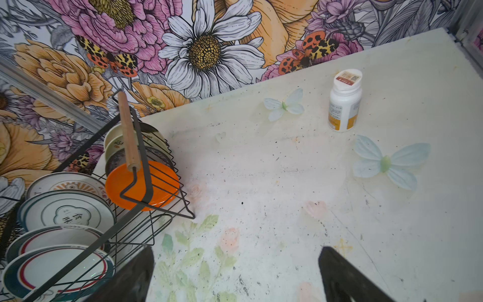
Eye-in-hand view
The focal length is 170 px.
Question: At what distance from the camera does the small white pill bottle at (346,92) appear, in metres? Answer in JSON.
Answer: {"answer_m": 0.273}

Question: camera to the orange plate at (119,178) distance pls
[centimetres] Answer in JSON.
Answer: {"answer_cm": 36.0}

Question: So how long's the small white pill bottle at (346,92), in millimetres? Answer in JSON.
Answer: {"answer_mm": 107}

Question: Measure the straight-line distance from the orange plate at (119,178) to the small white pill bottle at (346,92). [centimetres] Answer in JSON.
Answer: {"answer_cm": 45.7}

